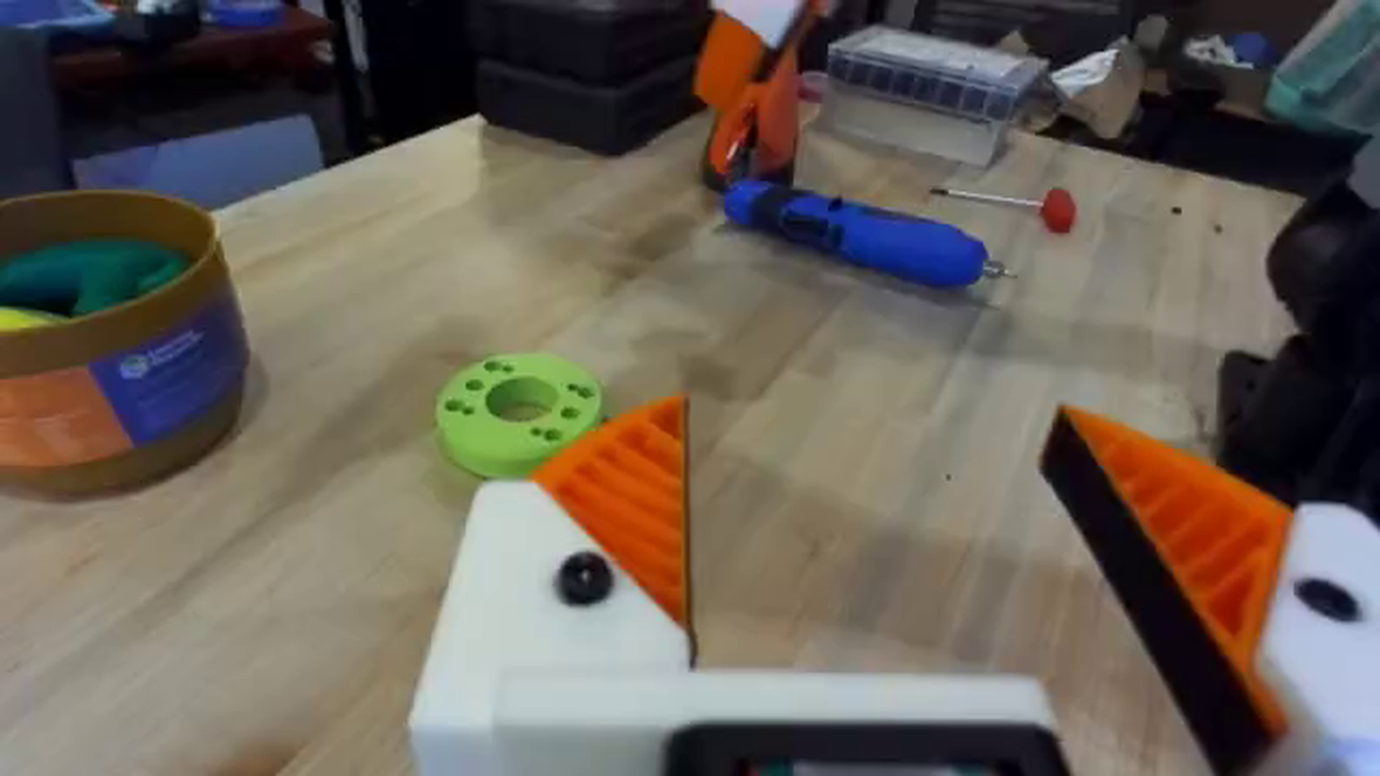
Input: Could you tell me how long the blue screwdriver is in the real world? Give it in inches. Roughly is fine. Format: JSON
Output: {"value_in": 8}
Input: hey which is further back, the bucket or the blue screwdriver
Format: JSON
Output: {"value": "blue screwdriver"}
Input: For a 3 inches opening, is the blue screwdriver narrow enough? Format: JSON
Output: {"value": true}
